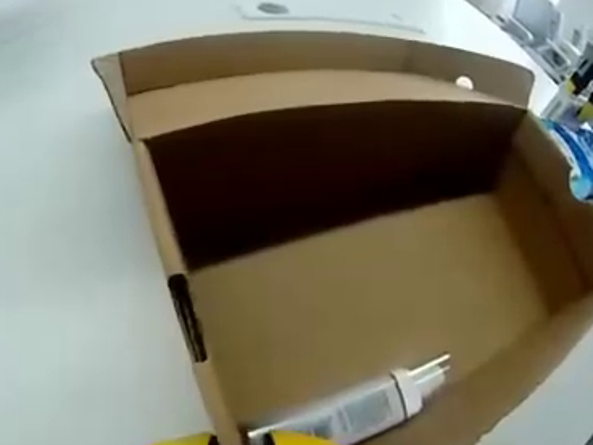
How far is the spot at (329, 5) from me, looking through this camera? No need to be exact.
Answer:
about 44 cm
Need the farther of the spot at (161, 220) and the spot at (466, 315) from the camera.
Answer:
the spot at (466, 315)
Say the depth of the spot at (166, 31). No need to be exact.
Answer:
about 33 cm
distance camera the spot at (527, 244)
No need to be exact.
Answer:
about 25 cm
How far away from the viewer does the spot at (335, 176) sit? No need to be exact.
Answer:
about 20 cm
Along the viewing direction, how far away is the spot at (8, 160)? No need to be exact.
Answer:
about 21 cm
